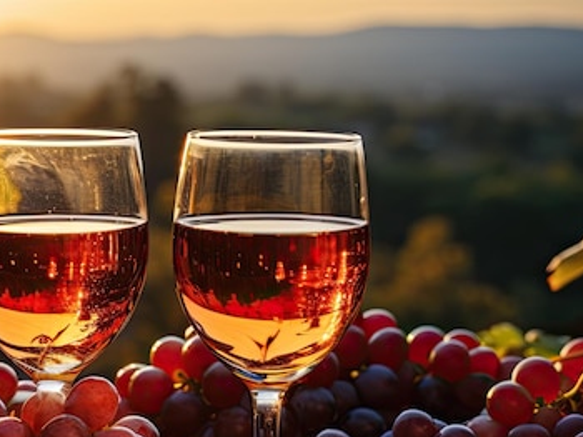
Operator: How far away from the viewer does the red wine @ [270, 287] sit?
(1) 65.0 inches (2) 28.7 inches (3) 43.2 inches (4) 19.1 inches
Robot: 2
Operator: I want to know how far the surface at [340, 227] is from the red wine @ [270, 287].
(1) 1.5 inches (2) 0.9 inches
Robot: 1
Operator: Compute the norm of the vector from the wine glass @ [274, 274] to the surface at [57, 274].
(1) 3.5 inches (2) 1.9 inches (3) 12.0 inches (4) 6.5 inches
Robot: 1
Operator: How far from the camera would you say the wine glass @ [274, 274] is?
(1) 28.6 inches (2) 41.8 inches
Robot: 1
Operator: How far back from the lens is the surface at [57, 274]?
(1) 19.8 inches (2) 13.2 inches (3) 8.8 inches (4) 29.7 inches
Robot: 4
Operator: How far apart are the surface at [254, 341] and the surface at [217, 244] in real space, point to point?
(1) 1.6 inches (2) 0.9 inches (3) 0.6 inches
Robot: 1
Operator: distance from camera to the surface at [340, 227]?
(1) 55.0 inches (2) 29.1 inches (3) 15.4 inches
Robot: 2
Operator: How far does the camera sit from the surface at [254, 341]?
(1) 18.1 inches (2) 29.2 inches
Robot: 2
